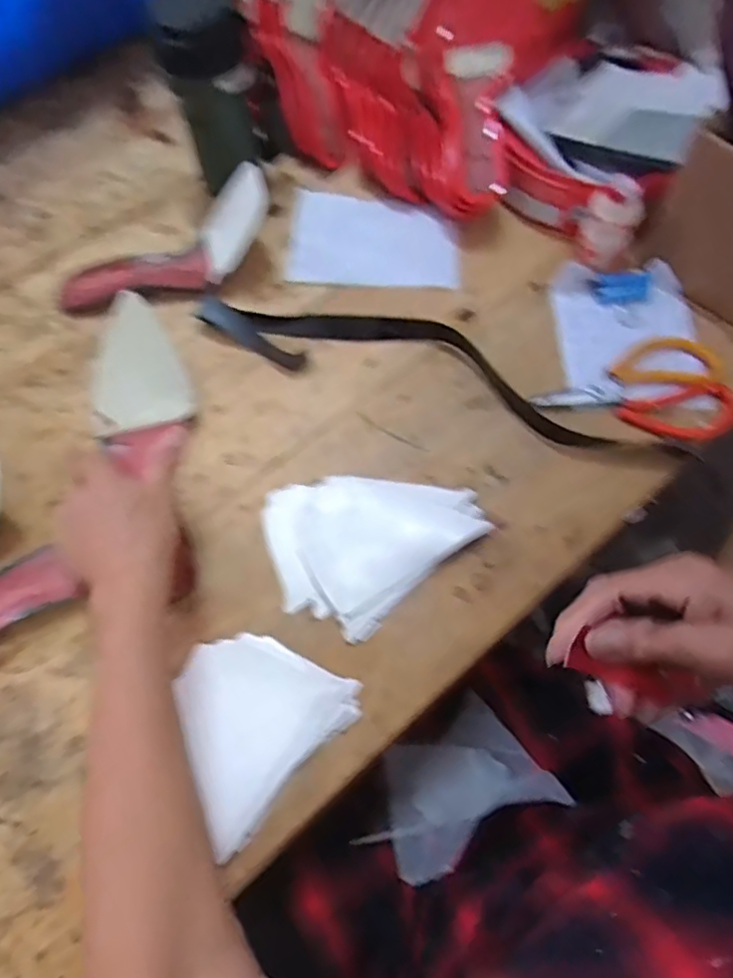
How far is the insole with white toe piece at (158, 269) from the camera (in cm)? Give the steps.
Edges: (63, 310), (265, 177)
Real span ≈ 24.7 cm
Span in pixels = √((265 - 63)² + (310 - 177)²) = 242 px
Focal length ≈ 600 px
Depth = focal length · real span / span in pixels = 600 · 24.7 / 242 = 61.2 cm
